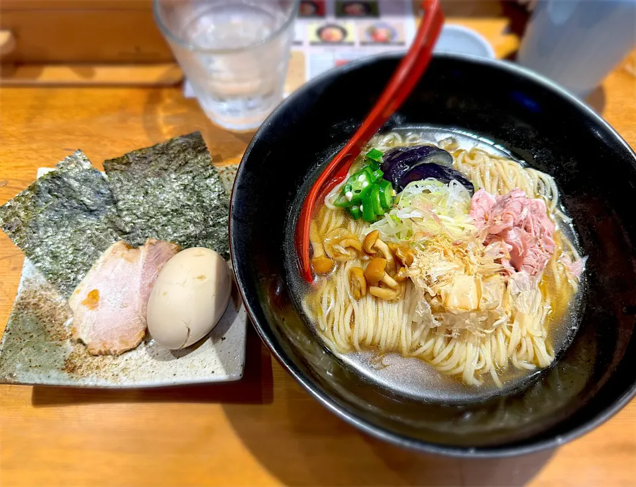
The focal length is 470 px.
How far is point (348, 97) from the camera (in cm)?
26.5
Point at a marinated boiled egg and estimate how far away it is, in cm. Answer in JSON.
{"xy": [189, 297], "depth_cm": 24.0}
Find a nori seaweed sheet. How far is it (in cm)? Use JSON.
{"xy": [171, 194], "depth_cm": 27.8}
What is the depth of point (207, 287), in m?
0.245
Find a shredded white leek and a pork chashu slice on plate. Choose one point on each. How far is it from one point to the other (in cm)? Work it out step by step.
Shredded white leek: at (427, 211), depth ~ 24.4 cm
Pork chashu slice on plate: at (118, 296), depth ~ 26.1 cm
Gap across the image ~ 17.3 cm
Depth gap = 26.1 - 24.4 = 1.7 cm
Straight-line distance = sqrt(gap across the image**2 + depth gap**2) = sqrt(17.3**2 + 1.7**2) = 17.4 cm
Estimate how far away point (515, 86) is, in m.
0.260
